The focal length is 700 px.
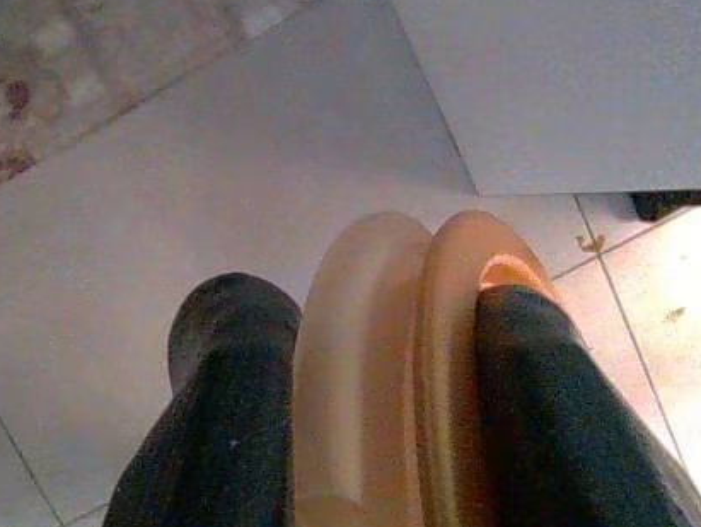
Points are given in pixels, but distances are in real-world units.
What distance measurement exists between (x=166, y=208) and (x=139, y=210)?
0.024 m

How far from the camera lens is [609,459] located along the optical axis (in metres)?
0.062

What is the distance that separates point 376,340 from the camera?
8.4cm

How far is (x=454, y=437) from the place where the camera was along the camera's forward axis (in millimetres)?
72

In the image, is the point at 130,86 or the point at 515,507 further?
the point at 130,86

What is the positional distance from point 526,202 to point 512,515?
2.063ft

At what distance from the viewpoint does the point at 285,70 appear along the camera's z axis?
0.617 metres

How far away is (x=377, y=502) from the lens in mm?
71

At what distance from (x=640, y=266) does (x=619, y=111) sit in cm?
36.4

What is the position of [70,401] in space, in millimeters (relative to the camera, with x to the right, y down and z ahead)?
(-258, 128, 626)

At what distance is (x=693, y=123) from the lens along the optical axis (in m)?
0.324

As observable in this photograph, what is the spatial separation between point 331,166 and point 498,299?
21.59 inches

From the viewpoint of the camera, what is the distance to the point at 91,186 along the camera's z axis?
1.994ft

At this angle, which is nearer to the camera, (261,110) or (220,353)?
(220,353)

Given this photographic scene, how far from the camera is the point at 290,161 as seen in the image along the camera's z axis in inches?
24.62

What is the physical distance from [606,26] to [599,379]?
318mm

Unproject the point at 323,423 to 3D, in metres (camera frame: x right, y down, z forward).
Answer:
(-0.003, 0.018, 0.075)

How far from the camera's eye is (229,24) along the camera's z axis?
60.7cm

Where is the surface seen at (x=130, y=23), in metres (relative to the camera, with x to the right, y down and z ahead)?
(-0.190, -0.208, 0.597)

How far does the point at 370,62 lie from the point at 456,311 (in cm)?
56.9

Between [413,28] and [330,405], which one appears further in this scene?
[413,28]
